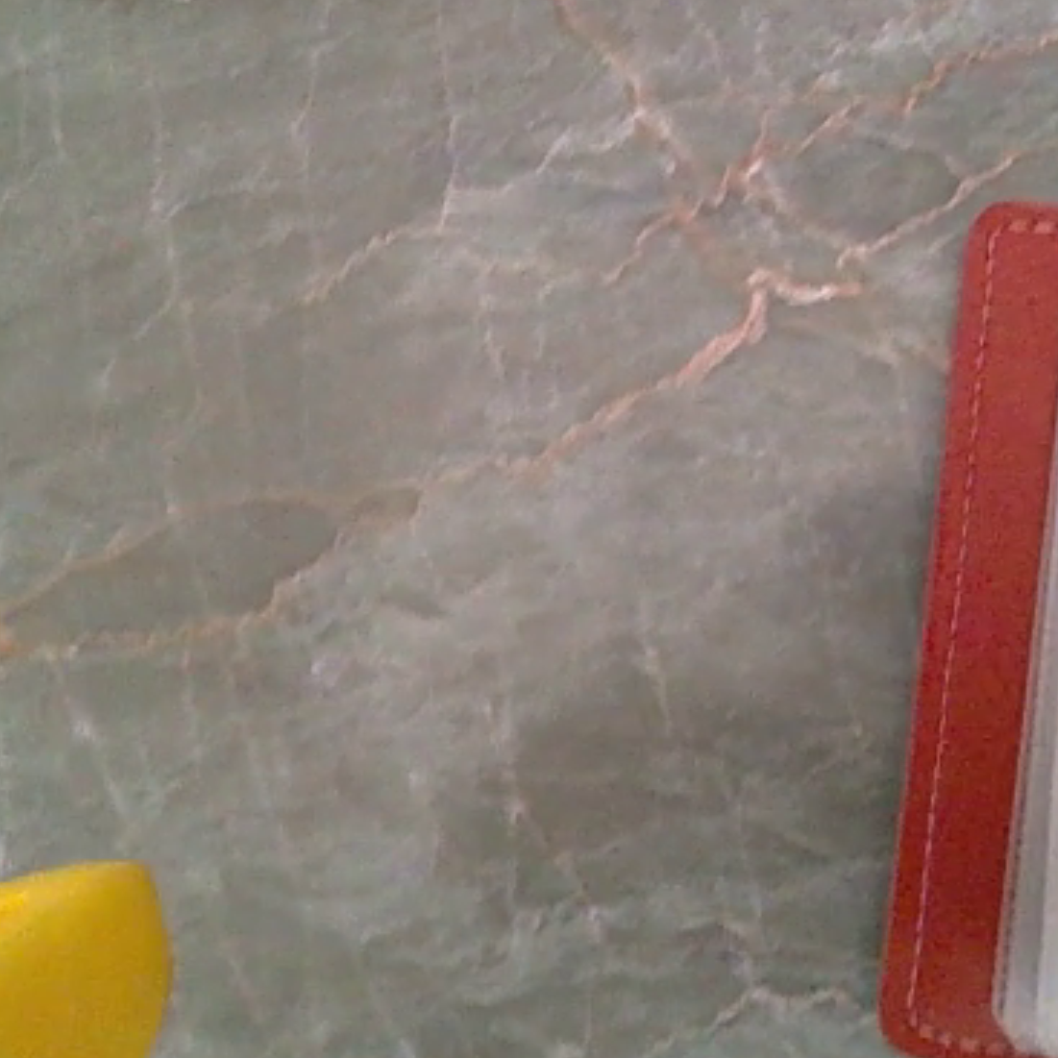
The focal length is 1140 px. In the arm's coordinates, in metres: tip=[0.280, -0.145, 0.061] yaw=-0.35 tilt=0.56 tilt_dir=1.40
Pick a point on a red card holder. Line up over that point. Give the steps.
Red card holder: at (949, 892)
Going straight down, the gripper lands at: (765, 779)
Error right in the picture ≈ 0.023 m
Error up in the picture ≈ -0.013 m
Picture right, in the arm's axes = (cos(yaw), sin(yaw)) = (cos(-0.35), sin(-0.35)) = (0.939, -0.343)
Picture up, in the arm's axes = (-sin(yaw), cos(yaw)) = (0.343, 0.939)
Move = error right * picture right + error up * picture up = 0.023 * (0.939, -0.343) + (-0.013) * (0.343, 0.939) = (0.017, -0.020) m
Target = tip + move = (0.280, -0.145) + (0.017, -0.020) = (0.297, -0.165) m
Distance to move = sqrt(0.017^2 + (-0.020)^2) = 0.026 m
Lined up already (within 0.02 m)? 0.026 >= 0.02, so no
